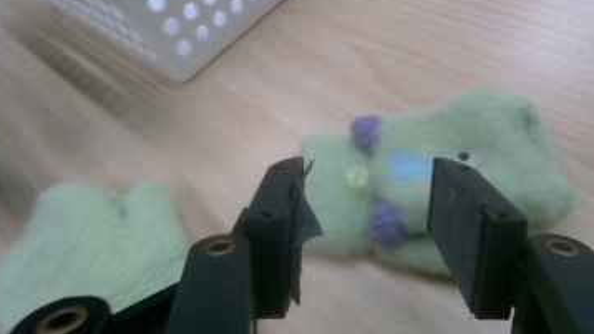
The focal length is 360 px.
The purple nub at 387,221 less wide than 1 inch? Answer yes or no.
Answer: yes
What's the camera depth reading for the white perforated plastic basket at 173,7? Roughly is fine.
Answer: about 8 inches
The purple nub at 387,221 to the white perforated plastic basket at 173,7, how far? Roughly is fine.
Answer: about 6 inches
